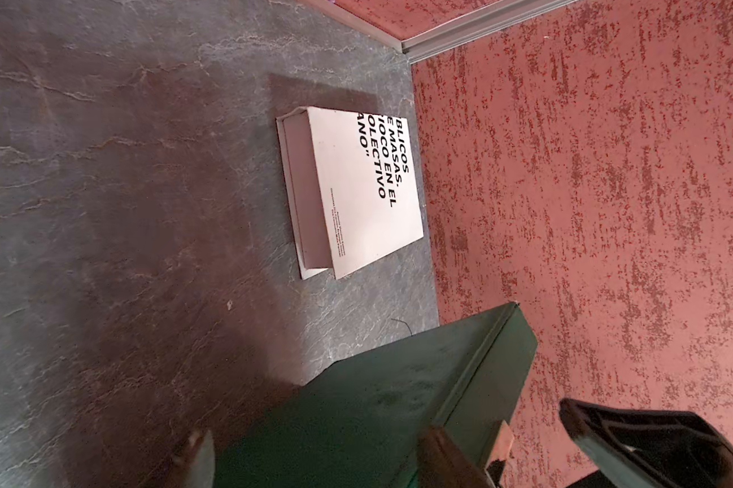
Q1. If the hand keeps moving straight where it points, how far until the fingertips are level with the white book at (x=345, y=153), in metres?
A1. 0.326 metres.

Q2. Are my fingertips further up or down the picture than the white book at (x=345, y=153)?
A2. Down.

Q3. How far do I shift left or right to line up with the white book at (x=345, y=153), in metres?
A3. 0.034 metres right.

